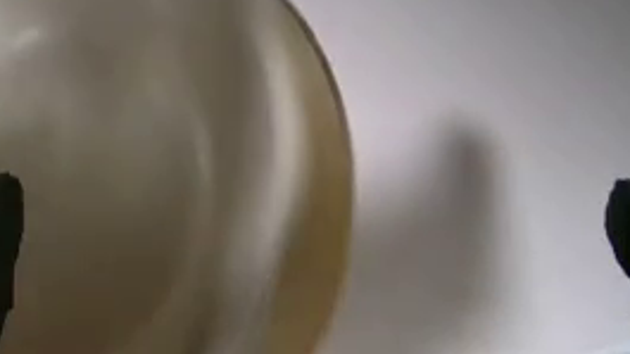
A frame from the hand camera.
Q1. How far does the spot at <383, 148> lie from the point of view of this shot? Use centimeters. Just the number.
A1. 44.2

Q2. How far away does the spot at <578, 340> sit from the point where this was shot? Use centimeters. Just the number.
A2. 40.3

Q3. How far is the spot at <550, 86> from me, looking through this camera? Use centimeters. Just the number.
A3. 43.3

Q4. What's the range from the camera to the spot at <474, 146>? Use centimeters. Just the number.
A4. 43.3

Q5. Could you estimate how far the spot at <540, 200> is from the camera? Use centimeters. Just the number.
A5. 42.2

Q6. The spot at <369, 46> — depth? Use centimeters. Just the number.
A6. 44.7

Q7. How far away from the viewer does the spot at <400, 222> sit? Use centimeters. Just the number.
A7. 43.3

Q8. Distance from the spot at <369, 46> to the spot at <474, 146>? Use centimeters. Just the number.
A8. 8.1

